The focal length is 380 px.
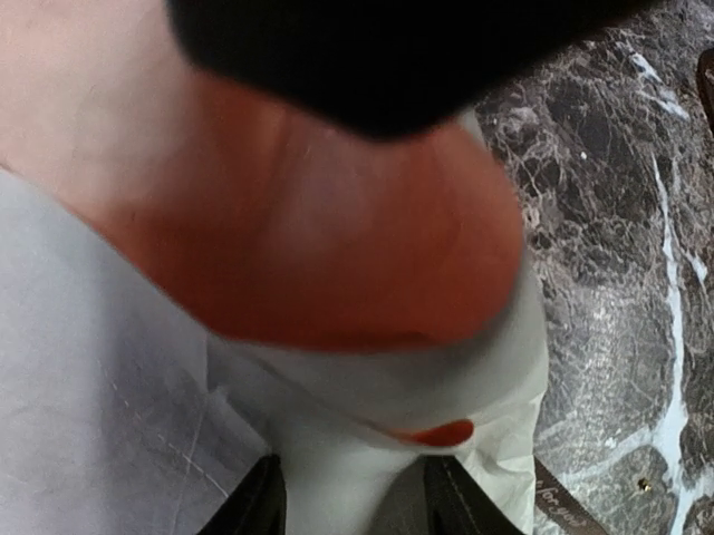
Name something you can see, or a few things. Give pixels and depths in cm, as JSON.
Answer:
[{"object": "brown printed ribbon", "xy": [563, 507], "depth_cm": 8.3}]

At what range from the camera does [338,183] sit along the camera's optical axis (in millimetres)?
126

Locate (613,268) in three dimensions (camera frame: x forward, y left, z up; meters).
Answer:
(0.103, -0.086, 0.000)

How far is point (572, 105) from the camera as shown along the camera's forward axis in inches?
4.97

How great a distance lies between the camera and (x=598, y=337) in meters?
0.098

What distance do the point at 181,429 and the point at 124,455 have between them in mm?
26

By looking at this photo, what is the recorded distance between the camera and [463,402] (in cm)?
9.8

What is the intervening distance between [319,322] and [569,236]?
85mm

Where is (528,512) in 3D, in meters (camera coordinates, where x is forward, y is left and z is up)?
(0.085, -0.051, -0.069)

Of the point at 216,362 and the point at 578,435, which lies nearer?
the point at 578,435

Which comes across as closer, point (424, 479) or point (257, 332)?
point (424, 479)

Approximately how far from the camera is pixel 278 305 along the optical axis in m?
0.117

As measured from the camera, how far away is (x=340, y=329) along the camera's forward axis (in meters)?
0.112

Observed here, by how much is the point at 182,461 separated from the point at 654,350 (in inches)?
6.02

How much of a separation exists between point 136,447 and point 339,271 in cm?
9.1

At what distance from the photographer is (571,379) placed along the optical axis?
0.096 metres

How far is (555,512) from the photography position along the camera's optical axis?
0.083m
